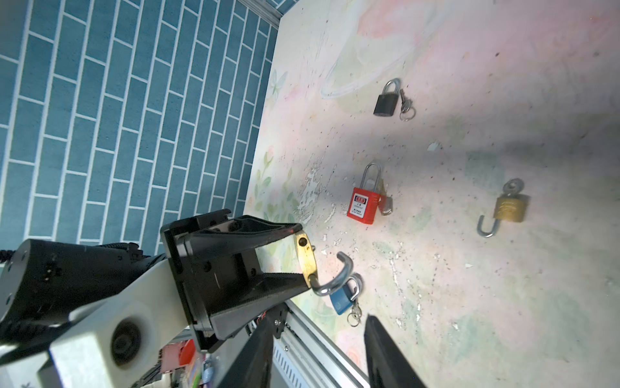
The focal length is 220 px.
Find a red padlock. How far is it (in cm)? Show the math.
Location: (365, 198)
Edges: (366, 223), (381, 167)
Size in pixels = √((381 - 366)² + (223 - 167)²) = 58 px
True size ≈ 8.4 cm
Distance = focal length · true size / size in pixels = 220 · 8.4 / 58 = 31.9 cm
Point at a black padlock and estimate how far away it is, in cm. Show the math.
Location: (388, 99)
Edges: (382, 116), (395, 78)
Size in pixels = √((395 - 382)² + (116 - 78)²) = 40 px
True size ≈ 5.9 cm
Distance = focal length · true size / size in pixels = 220 · 5.9 / 40 = 32.5 cm
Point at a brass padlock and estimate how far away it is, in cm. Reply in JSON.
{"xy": [511, 205], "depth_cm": 20.6}
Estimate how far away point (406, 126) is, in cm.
31.1
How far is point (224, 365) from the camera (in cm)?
67.4
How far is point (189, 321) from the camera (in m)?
0.171
